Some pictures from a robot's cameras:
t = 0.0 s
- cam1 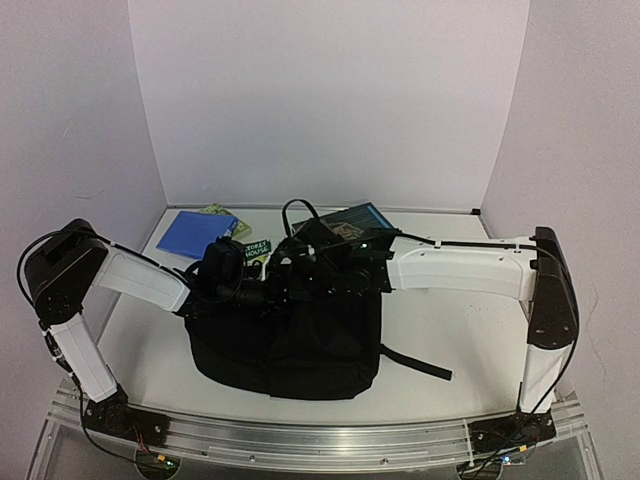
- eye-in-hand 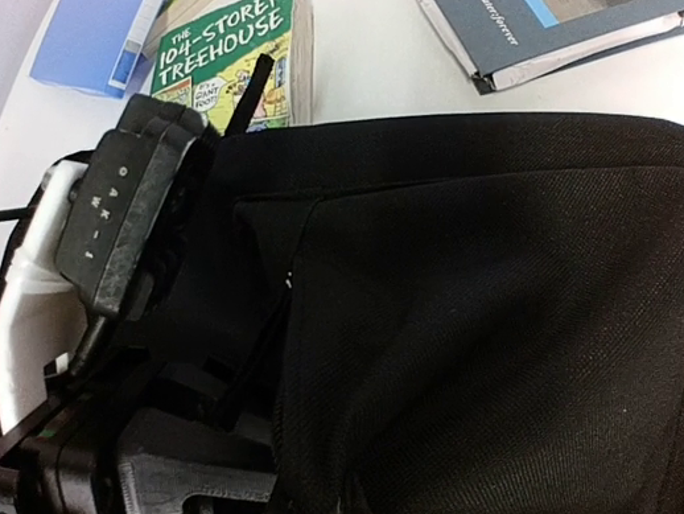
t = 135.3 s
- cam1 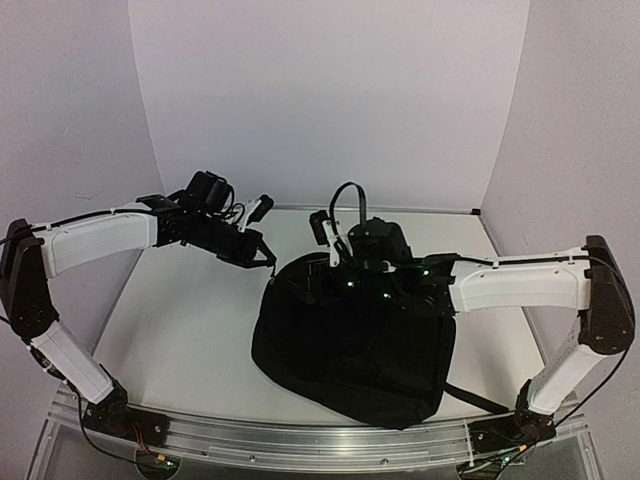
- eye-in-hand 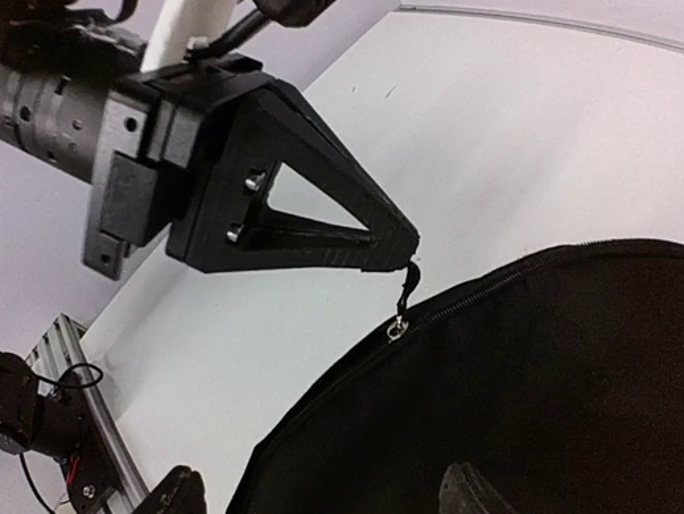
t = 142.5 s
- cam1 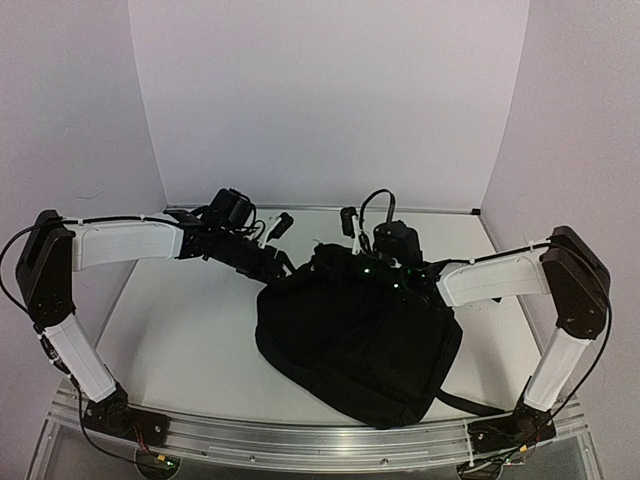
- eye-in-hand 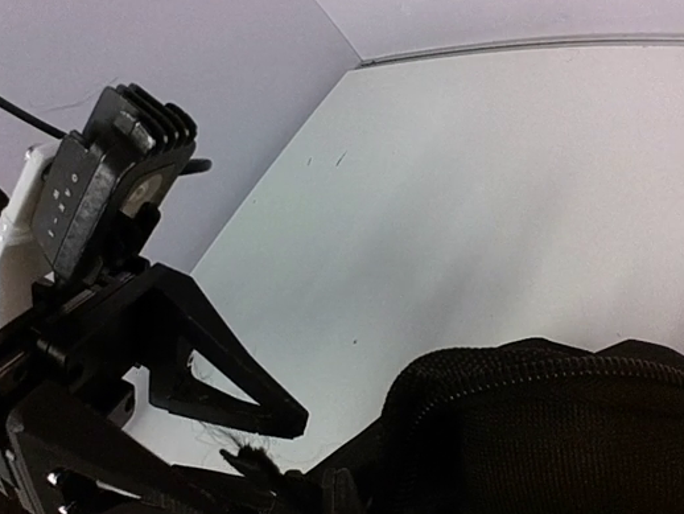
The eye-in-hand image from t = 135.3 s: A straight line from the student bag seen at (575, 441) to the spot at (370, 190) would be 13.8 cm long.
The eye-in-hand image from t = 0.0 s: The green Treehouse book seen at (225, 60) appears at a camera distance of 29.8 cm.
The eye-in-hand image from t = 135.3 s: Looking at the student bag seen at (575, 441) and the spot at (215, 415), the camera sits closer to the student bag seen at (575, 441).
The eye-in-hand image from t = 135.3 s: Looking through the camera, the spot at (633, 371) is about 16.8 cm away.
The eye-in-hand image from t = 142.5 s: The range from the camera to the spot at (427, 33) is 60.2 cm.
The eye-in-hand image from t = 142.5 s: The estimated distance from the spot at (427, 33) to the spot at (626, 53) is 31.8 cm.
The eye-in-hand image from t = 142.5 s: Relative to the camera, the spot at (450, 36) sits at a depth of 57.5 cm.
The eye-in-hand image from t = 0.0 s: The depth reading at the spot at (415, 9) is 29.5 cm.
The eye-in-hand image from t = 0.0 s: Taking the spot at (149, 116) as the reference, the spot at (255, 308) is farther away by 8.9 cm.
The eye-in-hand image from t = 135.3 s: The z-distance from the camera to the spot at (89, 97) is 13.0 cm.
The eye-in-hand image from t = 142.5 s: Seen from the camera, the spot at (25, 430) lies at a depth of 9.6 cm.
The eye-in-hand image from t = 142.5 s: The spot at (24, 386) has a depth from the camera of 11.8 cm.
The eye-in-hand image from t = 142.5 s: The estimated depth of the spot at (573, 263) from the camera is 28.3 cm.
